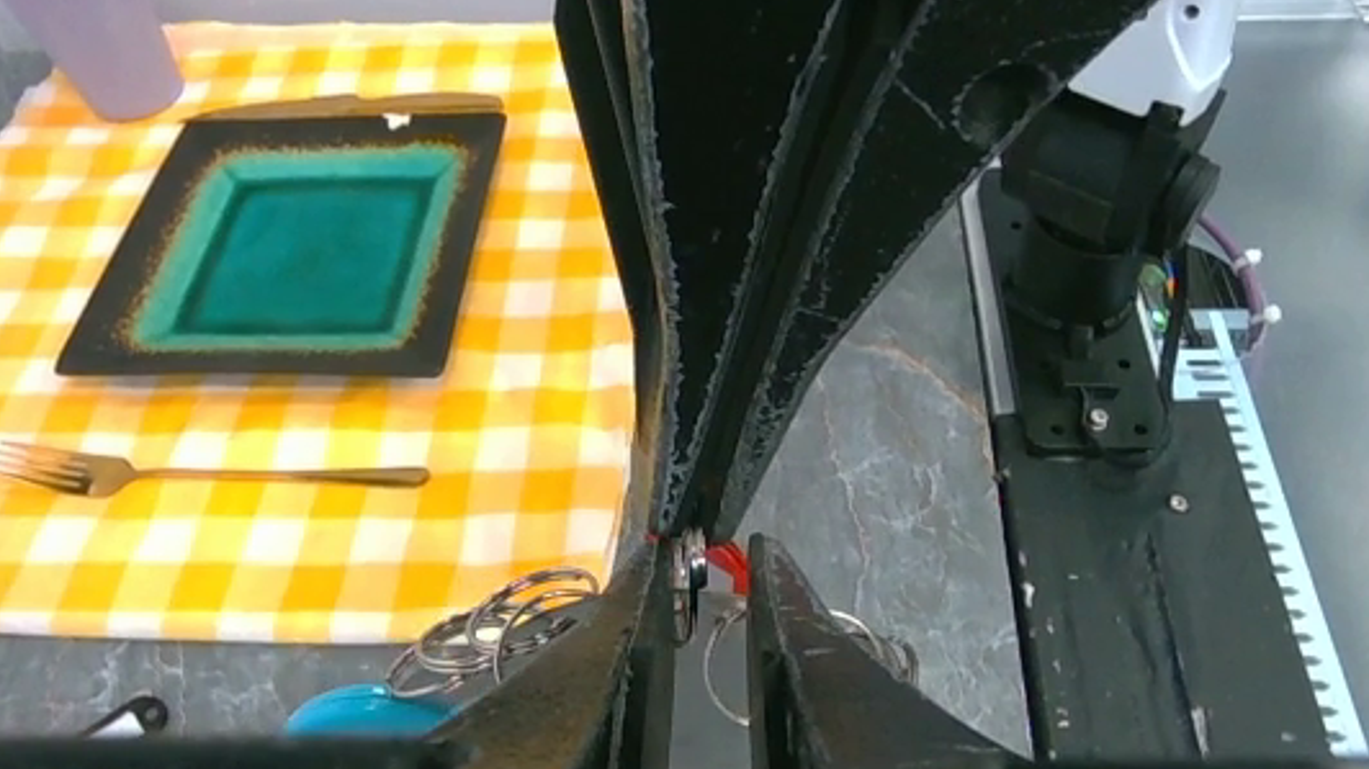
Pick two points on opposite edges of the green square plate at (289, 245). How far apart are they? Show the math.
Real size ~ 20.5 cm
Opposite edges: (123, 241), (475, 243)
Apparent size = sqrt((475 - 123)**2 + (243 - 241)**2) = 352 px
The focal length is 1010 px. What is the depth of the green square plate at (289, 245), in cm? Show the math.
Distance = focal length * real size / apparent size = 1010 * 20.5 / 352 = 58.8 cm
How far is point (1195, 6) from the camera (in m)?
0.369
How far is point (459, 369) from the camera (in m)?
0.529
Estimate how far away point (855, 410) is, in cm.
51.1
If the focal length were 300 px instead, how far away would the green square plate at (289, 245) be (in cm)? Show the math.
Distance = focal length * real size / apparent size = 300 * 20.5 / 352 = 17.5 cm
